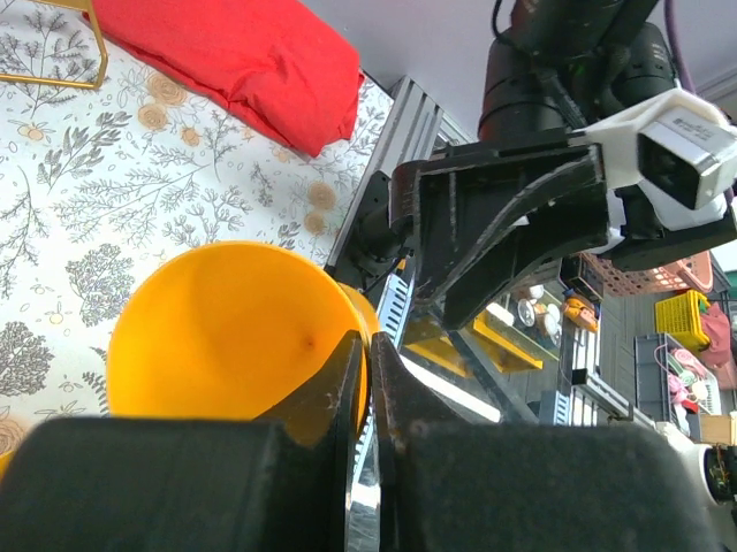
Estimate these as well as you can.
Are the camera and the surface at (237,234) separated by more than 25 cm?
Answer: yes
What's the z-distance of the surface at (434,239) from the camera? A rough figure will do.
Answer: 26 cm
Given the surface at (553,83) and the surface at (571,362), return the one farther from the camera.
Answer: the surface at (571,362)
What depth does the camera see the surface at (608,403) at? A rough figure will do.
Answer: 80 cm
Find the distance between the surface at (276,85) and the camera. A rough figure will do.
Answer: 52 cm
